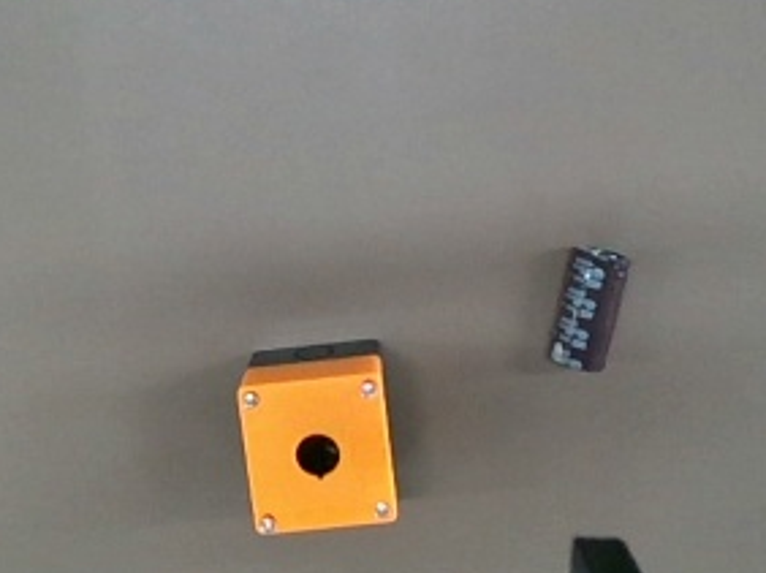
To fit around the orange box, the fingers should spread seven centimetres.
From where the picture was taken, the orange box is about fifty-two centimetres away.
